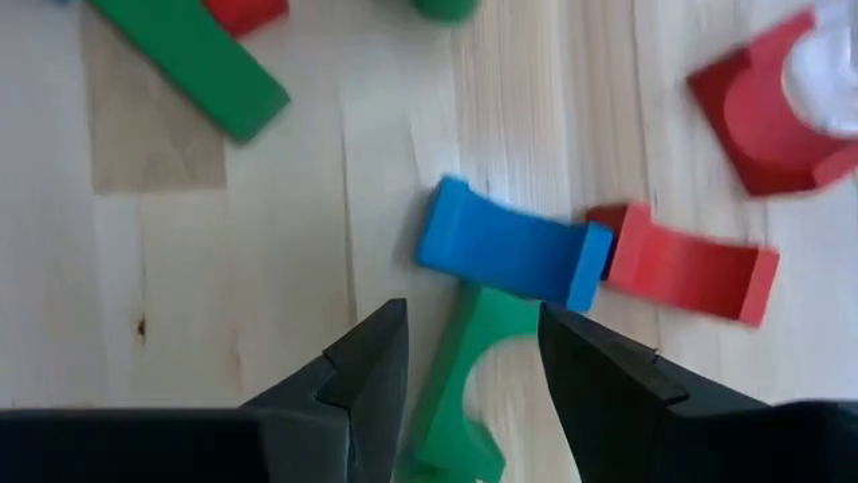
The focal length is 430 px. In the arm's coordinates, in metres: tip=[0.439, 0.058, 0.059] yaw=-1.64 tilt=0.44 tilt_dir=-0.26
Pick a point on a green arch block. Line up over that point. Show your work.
Green arch block: at (453, 455)
Spot straight below the gripper: (461, 306)
Gap right in the picture ≈ -0.003 m
Gap up in the picture ≈ -0.047 m
Picture right, in the arm's axes = (cos(yaw), sin(yaw)) = (cos(-1.64), sin(-1.64)) = (-0.069, -0.998)
Picture up, in the arm's axes = (-sin(yaw), cos(yaw)) = (0.998, -0.069)
Move = gap right × picture right + gap up × picture up = -0.003 × (-0.069, -0.998) + (-0.047) × (0.998, -0.069) = (-0.047, 0.006) m
Target = tip + move = (0.439, 0.058) + (-0.047, 0.006) = (0.392, 0.064) m
Length of the move = √((-0.047)² + 0.006²) = 0.047 m
Already lined up (within 0.02 m)? 0.047 ≥ 0.02, so no
